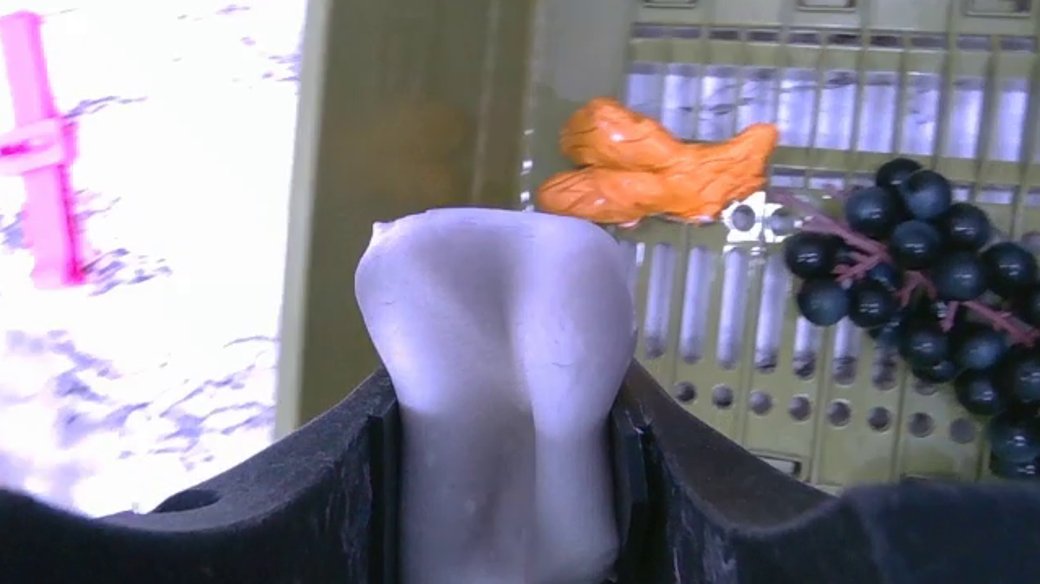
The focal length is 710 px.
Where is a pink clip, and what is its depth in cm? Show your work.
Position in the image: (36, 150)
Edges: (26, 11), (43, 287)
Size in pixels = sqrt((43 - 26)**2 + (287 - 11)**2) = 277 px
Actual size ~ 15.7 cm
Distance from the camera = focal length * actual size / size in pixels = 710 * 15.7 / 277 = 40.2 cm
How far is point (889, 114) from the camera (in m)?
0.285
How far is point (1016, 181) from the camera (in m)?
0.274
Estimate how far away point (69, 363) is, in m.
0.402
